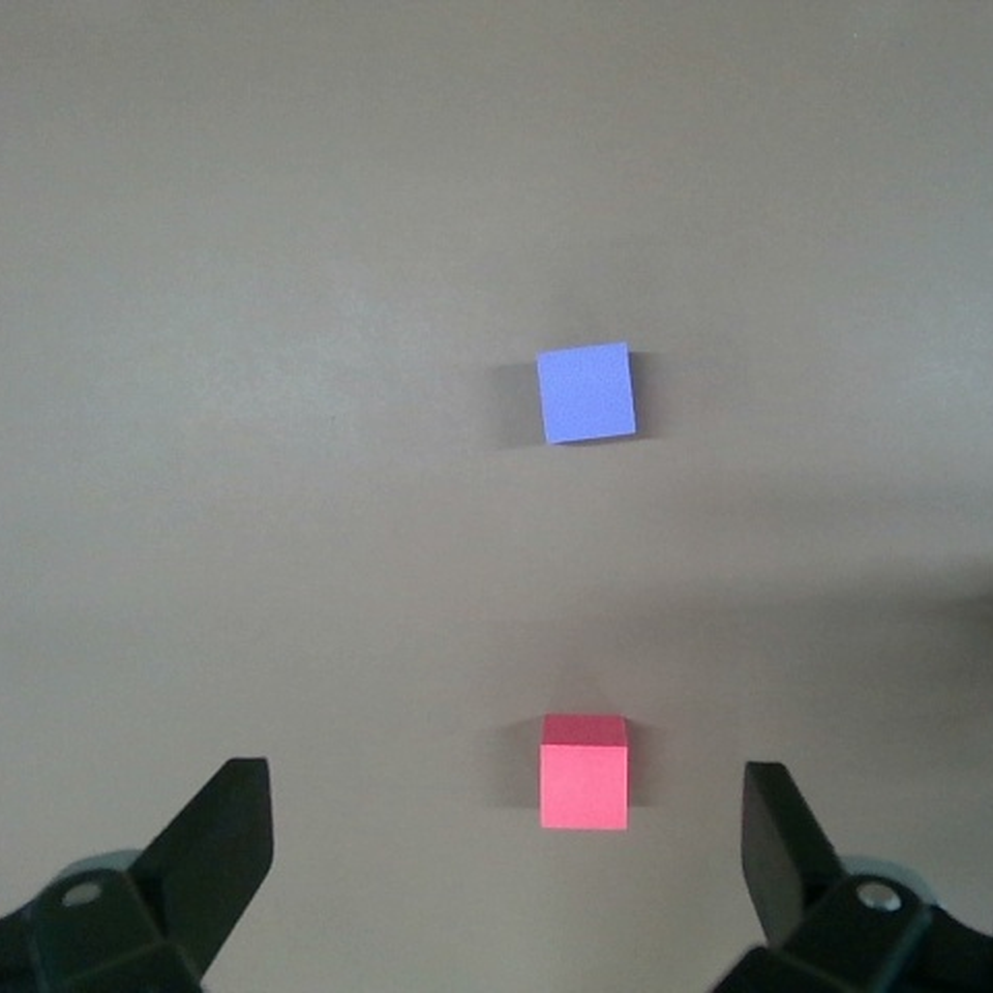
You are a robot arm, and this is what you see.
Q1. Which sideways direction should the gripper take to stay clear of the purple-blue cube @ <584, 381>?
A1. Left

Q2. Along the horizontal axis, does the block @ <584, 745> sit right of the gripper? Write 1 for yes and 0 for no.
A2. 1

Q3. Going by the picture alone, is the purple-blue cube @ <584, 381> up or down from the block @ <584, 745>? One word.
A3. Up

